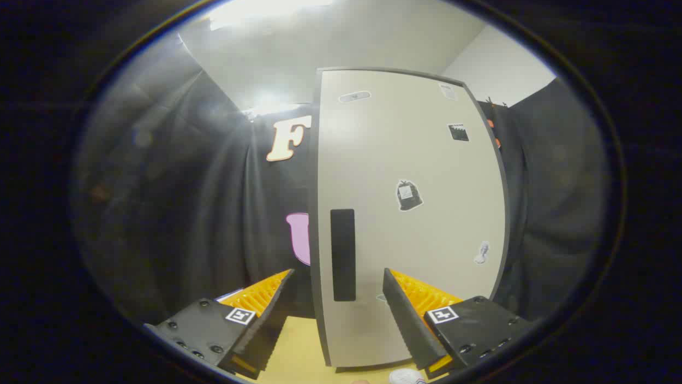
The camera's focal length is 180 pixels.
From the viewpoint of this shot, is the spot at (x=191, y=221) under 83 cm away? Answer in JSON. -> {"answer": true}
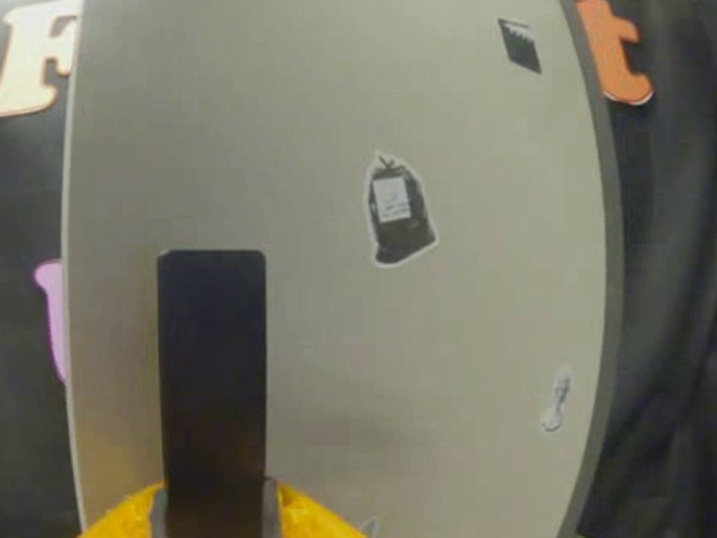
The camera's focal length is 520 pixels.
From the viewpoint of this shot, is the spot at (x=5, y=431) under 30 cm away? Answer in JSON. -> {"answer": false}
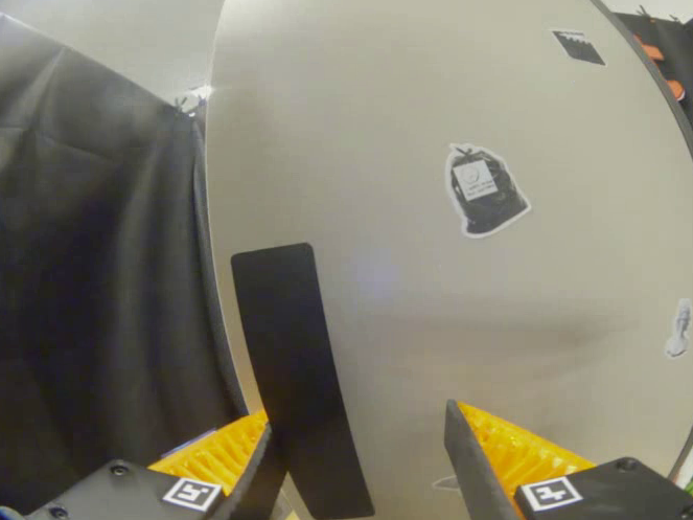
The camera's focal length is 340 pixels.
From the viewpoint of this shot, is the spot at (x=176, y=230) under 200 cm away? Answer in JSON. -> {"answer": true}
